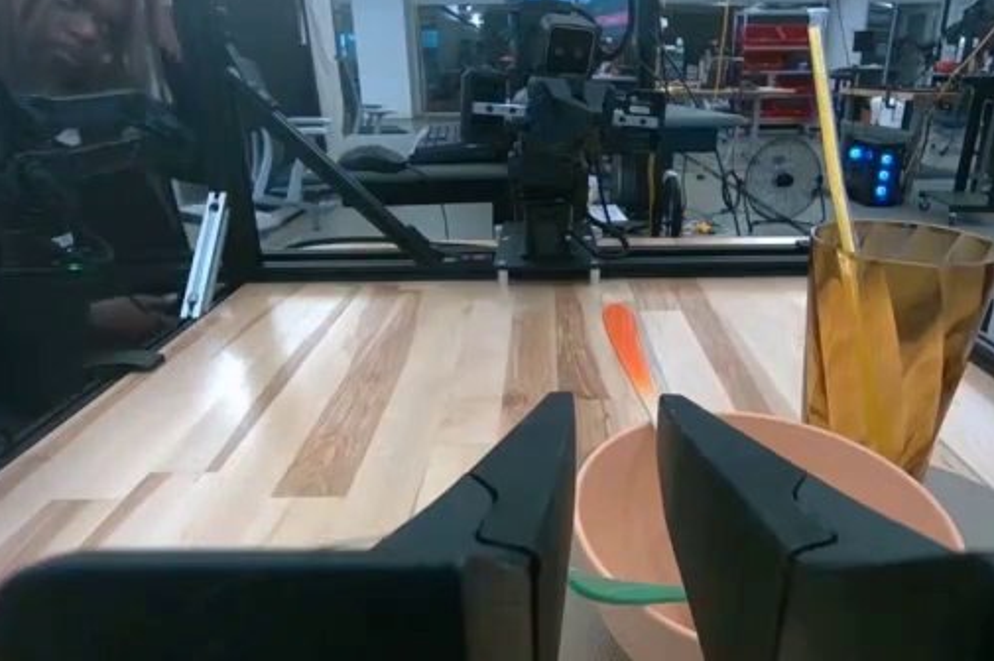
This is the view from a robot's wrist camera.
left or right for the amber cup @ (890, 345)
Hmm, right.
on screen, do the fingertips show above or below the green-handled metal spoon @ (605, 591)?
In the picture, the fingertips are above the green-handled metal spoon @ (605, 591).
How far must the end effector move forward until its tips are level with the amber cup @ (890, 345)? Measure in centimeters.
Estimated 18.2 cm.
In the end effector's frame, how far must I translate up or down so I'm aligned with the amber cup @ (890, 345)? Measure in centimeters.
The gripper should go 6.5 cm down.
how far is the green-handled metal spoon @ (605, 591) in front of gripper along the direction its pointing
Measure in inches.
Still 2.9 in.
